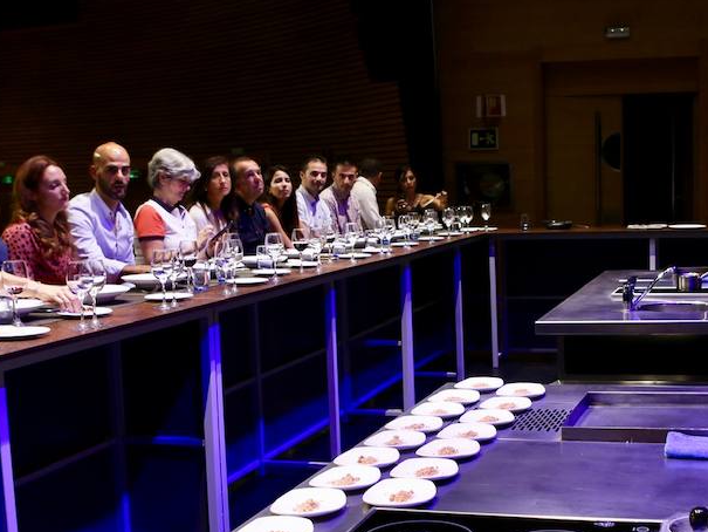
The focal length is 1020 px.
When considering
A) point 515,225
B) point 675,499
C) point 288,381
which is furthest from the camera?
point 515,225

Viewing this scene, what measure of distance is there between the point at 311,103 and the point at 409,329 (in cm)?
534

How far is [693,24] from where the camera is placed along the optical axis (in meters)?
9.22

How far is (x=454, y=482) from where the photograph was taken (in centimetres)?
203

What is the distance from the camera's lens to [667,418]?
2.50 meters

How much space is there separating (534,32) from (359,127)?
206 cm

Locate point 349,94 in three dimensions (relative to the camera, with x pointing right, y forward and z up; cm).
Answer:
(-3, 1074, 175)

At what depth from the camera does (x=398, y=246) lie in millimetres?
6776

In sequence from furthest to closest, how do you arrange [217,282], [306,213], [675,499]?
[306,213]
[217,282]
[675,499]

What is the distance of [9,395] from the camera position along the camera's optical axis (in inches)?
147

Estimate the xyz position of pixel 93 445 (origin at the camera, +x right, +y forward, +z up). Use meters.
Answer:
(-1.00, 4.14, -0.70)

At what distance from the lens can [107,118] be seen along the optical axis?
1314 cm

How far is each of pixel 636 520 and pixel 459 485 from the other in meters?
0.41

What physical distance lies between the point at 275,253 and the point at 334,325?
455 millimetres

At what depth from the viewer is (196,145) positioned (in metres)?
12.5

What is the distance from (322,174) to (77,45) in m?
6.33

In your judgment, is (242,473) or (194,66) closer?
(242,473)

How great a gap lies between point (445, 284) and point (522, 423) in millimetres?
5898

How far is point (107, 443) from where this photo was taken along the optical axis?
13.8ft

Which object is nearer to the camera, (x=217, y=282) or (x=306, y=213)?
(x=217, y=282)

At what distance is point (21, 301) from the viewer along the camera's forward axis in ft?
12.2

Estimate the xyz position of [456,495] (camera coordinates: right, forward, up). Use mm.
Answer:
(197, 1939, -440)

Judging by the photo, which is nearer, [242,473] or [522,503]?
[522,503]
